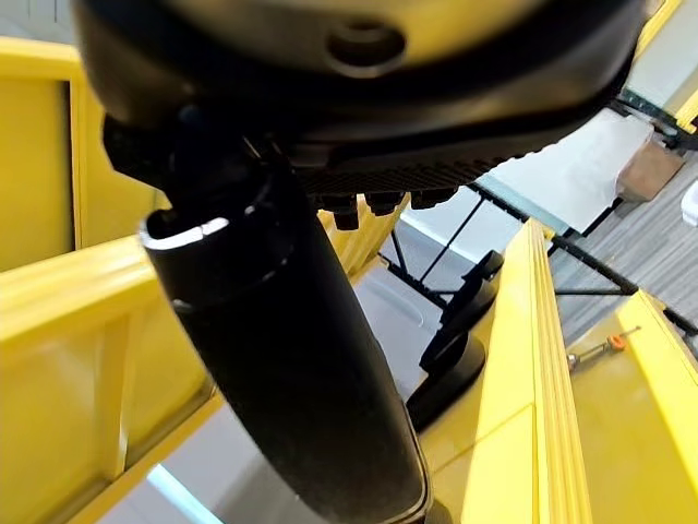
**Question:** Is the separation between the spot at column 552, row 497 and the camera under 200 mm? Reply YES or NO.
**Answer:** NO

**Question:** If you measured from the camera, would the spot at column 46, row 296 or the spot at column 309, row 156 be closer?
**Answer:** The spot at column 309, row 156

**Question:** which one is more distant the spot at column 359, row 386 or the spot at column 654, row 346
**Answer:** The spot at column 654, row 346

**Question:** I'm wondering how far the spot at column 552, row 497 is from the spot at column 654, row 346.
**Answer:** Around 662 mm

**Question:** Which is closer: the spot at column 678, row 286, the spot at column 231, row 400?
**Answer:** The spot at column 231, row 400

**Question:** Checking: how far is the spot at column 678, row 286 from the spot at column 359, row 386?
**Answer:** Around 1346 mm

